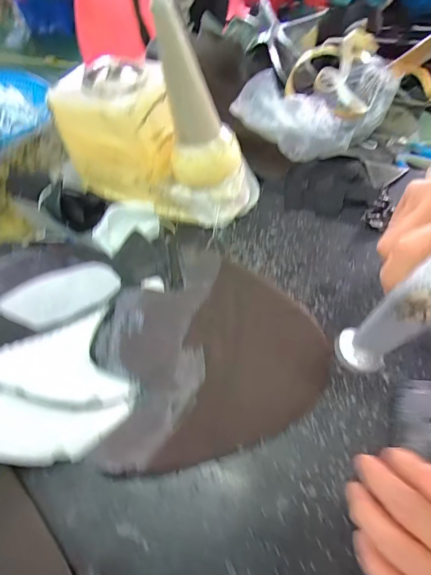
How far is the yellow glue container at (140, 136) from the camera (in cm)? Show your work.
Opposite edges: (79, 65), (222, 227)
True size ≈ 22.8 cm
Apparent size = √((222 − 79)² + (227 − 65)²) = 216 px
Focal length ≈ 340 px
Depth = focal length × true size / apparent size = 340 × 22.8 / 216 = 35.9 cm
